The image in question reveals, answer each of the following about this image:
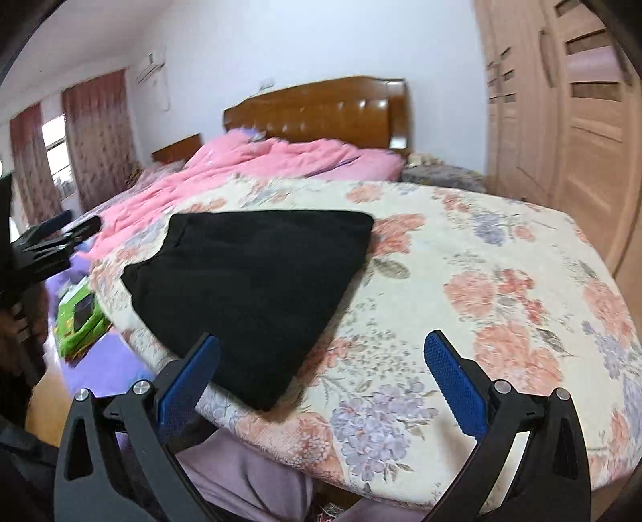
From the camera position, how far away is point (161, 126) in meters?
2.662

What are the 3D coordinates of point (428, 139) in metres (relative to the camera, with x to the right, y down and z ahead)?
(0.777, -0.918, 1.548)

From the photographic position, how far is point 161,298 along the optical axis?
9.75 inches

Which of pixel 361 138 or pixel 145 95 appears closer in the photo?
pixel 361 138

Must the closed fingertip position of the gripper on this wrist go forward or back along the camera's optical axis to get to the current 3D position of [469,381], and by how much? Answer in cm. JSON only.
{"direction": "back", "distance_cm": 5.0}

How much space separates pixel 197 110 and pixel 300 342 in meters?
3.180

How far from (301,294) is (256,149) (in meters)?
1.553

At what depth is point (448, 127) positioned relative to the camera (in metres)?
1.415

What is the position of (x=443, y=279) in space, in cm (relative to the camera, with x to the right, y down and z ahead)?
(14.7, 1.9, 27.8)

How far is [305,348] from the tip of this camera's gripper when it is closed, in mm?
90

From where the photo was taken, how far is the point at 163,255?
308 millimetres

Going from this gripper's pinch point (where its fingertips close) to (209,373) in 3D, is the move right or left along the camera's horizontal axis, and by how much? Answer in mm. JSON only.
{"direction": "left", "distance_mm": 51}

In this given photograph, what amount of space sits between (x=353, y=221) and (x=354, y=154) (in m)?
1.209

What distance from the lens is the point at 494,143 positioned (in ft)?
3.650

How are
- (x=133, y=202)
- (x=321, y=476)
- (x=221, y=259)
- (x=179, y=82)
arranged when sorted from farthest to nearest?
1. (x=179, y=82)
2. (x=133, y=202)
3. (x=221, y=259)
4. (x=321, y=476)

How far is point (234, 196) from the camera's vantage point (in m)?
0.711

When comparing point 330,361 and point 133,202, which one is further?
point 133,202

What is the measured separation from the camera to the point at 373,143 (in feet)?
5.238

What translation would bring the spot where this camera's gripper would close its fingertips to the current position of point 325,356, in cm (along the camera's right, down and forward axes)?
(0.1, 5.0, 9.0)

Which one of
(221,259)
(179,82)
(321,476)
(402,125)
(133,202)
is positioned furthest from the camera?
(179,82)

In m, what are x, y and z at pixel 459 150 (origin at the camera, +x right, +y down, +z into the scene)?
(0.997, -0.831, 1.472)

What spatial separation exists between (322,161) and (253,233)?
104.2 centimetres

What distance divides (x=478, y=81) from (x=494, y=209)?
1.486 m

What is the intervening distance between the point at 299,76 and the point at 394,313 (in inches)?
85.91

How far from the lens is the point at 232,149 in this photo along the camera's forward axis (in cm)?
153.9

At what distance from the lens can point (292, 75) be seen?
166.7 cm

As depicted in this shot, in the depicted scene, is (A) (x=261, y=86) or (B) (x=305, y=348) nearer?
(B) (x=305, y=348)
